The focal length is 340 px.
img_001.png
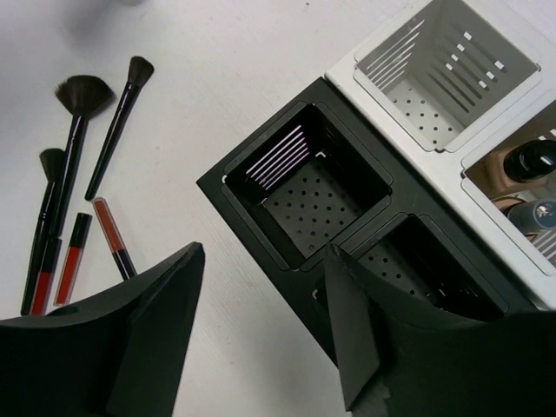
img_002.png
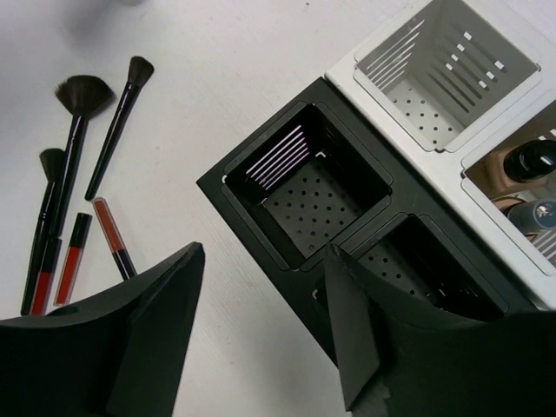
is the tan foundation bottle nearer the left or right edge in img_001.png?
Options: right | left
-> right
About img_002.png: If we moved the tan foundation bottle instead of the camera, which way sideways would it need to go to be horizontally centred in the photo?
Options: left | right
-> left
